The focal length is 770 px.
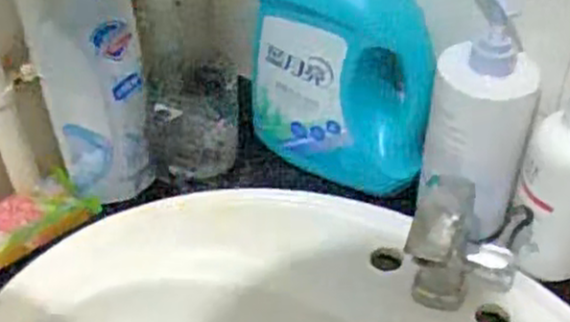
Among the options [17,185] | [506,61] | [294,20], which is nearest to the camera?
[506,61]

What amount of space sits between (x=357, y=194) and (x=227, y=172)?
129mm

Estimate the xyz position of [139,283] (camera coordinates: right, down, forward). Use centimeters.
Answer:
(-11.5, 9.8, 62.5)

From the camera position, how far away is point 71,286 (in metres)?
0.619

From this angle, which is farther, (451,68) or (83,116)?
(83,116)

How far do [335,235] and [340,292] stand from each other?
0.182 ft

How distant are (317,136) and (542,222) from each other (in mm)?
220

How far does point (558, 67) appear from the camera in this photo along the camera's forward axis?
58.2 centimetres

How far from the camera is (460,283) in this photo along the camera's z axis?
1.939ft

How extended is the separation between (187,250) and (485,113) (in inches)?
10.46

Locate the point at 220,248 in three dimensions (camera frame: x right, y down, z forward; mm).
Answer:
(-54, 73, 649)

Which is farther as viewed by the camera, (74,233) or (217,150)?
(217,150)

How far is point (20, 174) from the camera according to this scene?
711mm

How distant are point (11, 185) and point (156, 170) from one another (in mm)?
126

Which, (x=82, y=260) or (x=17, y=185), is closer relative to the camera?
(x=82, y=260)

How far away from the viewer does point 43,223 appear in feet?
2.189

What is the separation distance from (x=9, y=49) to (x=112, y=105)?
96 millimetres

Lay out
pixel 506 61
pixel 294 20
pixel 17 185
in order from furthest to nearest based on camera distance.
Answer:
pixel 17 185
pixel 294 20
pixel 506 61

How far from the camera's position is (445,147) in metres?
0.599

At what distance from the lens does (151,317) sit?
619 millimetres

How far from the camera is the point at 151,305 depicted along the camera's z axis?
2.039ft

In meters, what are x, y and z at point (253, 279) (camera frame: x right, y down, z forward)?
(-0.025, 0.097, 0.633)

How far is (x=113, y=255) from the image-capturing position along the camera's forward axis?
0.637m
